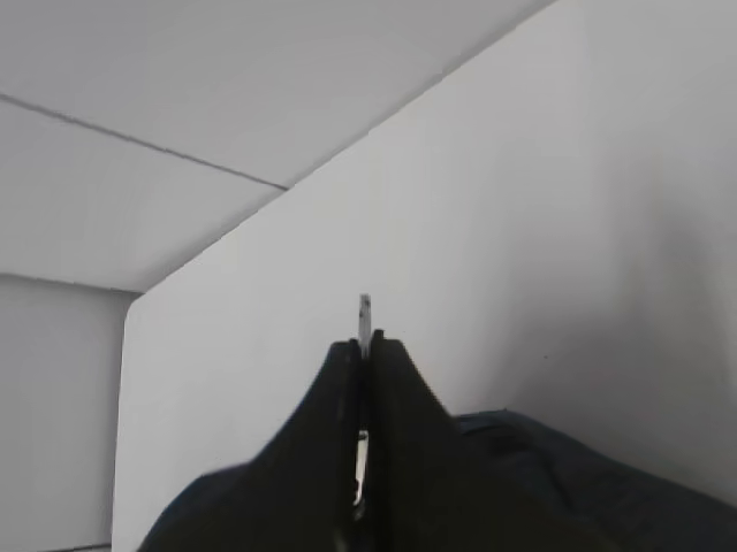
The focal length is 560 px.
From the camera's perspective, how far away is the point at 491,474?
0.071 metres

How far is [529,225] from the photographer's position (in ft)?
0.986

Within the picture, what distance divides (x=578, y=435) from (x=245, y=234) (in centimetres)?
37.5

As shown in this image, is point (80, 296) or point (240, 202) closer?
point (240, 202)

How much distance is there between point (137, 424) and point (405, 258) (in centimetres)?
46.1

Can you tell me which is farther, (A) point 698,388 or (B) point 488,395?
(B) point 488,395

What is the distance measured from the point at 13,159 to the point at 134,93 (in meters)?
0.143

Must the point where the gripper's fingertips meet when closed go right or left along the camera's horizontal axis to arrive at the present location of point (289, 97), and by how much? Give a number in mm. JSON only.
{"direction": "left", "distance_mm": 56}

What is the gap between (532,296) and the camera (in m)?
0.290

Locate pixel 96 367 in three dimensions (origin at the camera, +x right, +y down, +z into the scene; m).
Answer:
(-0.361, 0.148, 0.748)

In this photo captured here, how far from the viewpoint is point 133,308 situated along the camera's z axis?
2.463 ft

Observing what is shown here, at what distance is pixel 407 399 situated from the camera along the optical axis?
0.090 m

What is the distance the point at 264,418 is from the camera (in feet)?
1.522

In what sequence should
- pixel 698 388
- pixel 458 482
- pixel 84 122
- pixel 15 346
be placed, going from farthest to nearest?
pixel 15 346, pixel 84 122, pixel 698 388, pixel 458 482

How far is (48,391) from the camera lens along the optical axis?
2.324 feet

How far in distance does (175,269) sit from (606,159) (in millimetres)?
541

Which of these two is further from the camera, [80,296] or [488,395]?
[80,296]

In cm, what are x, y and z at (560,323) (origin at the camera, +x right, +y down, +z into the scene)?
(9.2, 3.3, 27.5)

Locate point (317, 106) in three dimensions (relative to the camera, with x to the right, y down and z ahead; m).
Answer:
(-0.039, -0.107, 0.406)

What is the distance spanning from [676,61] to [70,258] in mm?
611

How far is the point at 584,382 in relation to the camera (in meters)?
0.260

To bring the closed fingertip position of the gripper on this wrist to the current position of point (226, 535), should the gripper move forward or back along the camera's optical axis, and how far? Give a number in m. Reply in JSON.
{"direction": "back", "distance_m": 0.064}

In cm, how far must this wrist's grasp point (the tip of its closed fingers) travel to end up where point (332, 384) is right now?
2.8

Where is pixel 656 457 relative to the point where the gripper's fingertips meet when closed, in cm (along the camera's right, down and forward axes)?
(11.7, 5.6, 10.9)

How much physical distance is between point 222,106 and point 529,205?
0.744 ft

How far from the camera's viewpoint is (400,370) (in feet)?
0.325

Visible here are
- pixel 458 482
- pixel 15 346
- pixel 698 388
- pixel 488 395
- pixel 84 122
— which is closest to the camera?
pixel 458 482
